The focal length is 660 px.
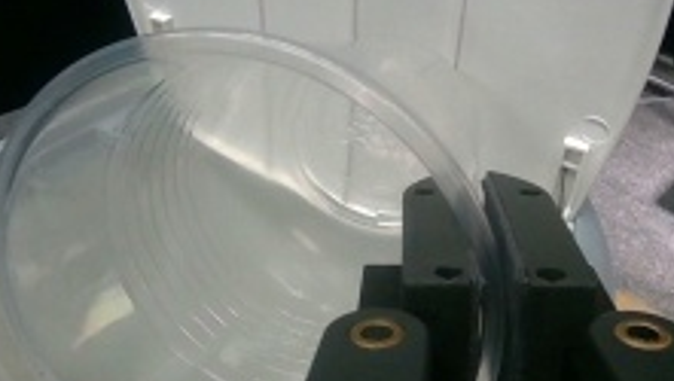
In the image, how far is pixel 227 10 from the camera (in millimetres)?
217

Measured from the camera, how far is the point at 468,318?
0.079 m

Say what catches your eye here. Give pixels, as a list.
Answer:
- clear plastic bowl (218, 248)

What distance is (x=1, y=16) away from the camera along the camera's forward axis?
142.7 centimetres

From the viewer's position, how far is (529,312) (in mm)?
75

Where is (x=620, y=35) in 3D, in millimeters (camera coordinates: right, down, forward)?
(69, -38, 154)

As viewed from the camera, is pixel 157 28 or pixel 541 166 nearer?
pixel 541 166

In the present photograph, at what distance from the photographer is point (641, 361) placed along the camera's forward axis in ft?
0.208

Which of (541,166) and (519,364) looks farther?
(541,166)

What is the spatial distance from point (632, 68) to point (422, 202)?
0.087 m

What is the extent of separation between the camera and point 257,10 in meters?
0.211

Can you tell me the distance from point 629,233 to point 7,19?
1413 mm

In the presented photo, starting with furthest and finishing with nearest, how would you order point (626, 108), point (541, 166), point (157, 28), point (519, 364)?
point (157, 28)
point (541, 166)
point (626, 108)
point (519, 364)

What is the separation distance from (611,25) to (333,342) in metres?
0.121

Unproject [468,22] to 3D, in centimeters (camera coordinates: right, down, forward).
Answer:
(3.5, -4.5, 17.5)

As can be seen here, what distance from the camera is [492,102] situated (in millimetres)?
186

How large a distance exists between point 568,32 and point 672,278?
1.369 meters

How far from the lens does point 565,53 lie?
165 millimetres
